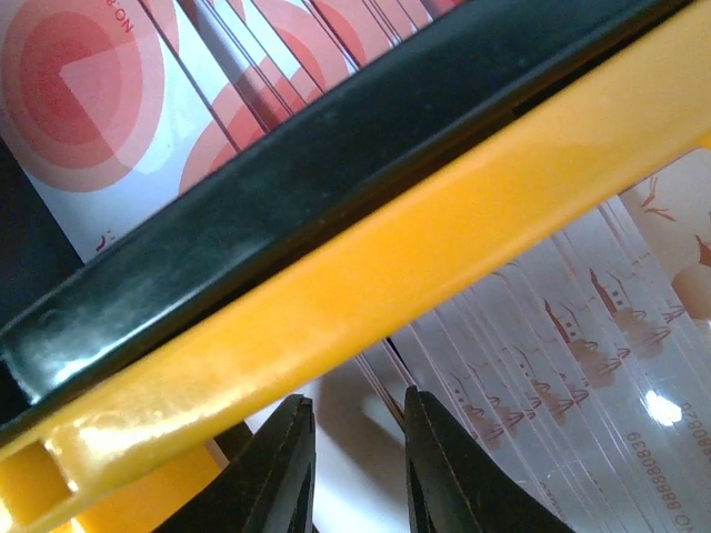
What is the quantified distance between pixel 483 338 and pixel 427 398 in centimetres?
2.0

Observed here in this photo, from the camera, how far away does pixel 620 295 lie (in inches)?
3.65

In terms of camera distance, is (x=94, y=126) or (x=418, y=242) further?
(x=94, y=126)

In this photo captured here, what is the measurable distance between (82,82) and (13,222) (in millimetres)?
38

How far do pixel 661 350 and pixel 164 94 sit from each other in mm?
126

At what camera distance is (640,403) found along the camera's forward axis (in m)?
0.094

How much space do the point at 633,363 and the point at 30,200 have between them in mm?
149

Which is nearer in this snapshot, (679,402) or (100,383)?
(100,383)

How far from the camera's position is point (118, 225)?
0.349ft

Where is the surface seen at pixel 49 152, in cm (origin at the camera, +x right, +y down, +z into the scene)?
(-7.8, -2.9, 10.9)

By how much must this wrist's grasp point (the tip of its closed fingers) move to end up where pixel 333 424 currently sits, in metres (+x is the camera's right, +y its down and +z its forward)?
(-0.006, 0.005, 0.011)

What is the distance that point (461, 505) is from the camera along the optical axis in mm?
57

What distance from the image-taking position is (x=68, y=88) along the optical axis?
0.105 metres

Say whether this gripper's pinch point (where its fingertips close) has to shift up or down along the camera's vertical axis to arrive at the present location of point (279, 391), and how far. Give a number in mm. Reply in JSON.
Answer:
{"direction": "up", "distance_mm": 17}

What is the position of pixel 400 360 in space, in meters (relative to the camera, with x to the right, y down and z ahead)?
(0.010, 0.021, 0.101)

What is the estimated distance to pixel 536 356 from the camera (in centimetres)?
9.6

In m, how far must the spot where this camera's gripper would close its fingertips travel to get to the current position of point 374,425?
0.011

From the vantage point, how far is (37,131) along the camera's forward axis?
0.109 meters

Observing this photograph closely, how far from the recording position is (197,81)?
0.329ft

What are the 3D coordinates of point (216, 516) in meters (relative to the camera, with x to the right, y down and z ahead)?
(-0.017, 0.030, 0.052)

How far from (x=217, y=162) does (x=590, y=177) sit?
8.0 centimetres

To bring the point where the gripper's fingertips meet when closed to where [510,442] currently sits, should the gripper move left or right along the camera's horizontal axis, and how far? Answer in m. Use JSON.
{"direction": "right", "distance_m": 0.034}

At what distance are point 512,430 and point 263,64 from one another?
0.101m

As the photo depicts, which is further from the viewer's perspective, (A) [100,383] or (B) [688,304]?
(B) [688,304]

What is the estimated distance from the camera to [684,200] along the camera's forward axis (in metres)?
0.090
